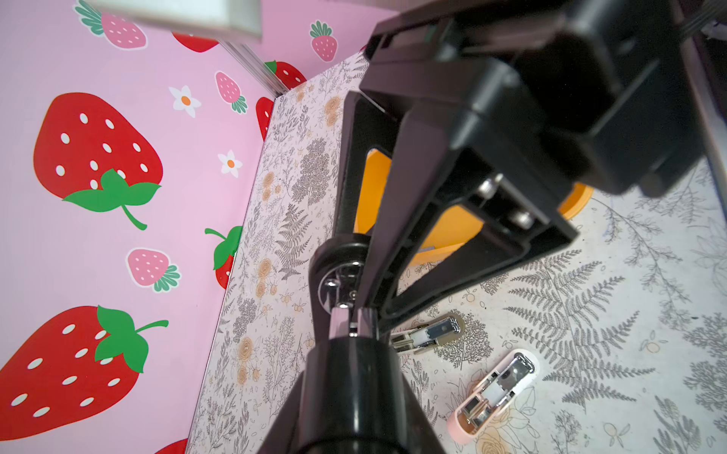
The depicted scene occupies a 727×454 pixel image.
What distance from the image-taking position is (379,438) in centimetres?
5.7

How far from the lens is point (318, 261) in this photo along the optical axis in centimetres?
10.3

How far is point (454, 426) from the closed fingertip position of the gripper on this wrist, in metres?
0.178

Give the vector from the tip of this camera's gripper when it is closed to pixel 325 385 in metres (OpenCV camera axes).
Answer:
(-0.006, -0.016, -0.030)

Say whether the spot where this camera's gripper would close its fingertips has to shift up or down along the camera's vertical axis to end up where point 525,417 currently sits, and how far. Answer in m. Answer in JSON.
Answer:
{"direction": "down", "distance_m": 0.110}

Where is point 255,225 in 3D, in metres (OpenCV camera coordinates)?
(-0.229, -0.026, 0.594)

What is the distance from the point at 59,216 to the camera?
0.404m

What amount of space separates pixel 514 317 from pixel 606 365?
74 millimetres

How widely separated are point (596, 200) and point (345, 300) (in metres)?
0.308

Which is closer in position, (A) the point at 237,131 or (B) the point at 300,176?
(B) the point at 300,176

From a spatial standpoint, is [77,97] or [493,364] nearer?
[493,364]

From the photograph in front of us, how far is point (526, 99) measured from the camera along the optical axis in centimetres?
5.3

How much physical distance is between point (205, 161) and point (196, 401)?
0.499 meters

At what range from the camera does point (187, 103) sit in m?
0.572

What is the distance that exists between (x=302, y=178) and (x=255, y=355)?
0.339 m

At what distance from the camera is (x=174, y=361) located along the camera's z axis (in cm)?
51.7

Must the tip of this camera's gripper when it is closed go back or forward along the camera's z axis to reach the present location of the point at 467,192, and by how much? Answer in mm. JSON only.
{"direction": "back", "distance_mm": 31}

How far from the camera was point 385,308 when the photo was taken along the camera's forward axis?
0.325 ft

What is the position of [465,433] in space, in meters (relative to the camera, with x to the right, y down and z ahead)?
(0.092, 0.150, 0.208)

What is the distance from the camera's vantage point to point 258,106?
72.5 centimetres

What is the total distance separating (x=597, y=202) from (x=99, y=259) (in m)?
0.716

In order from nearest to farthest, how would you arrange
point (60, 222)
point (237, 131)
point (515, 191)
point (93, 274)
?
point (515, 191) → point (60, 222) → point (93, 274) → point (237, 131)

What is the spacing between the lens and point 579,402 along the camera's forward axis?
0.742 ft

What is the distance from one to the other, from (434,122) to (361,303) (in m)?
0.062

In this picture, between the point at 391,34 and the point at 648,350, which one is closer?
the point at 391,34

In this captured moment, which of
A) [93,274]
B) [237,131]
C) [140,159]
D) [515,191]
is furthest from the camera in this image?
[237,131]

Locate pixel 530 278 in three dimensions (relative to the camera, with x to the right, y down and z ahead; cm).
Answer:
(19.1, 4.1, 27.3)
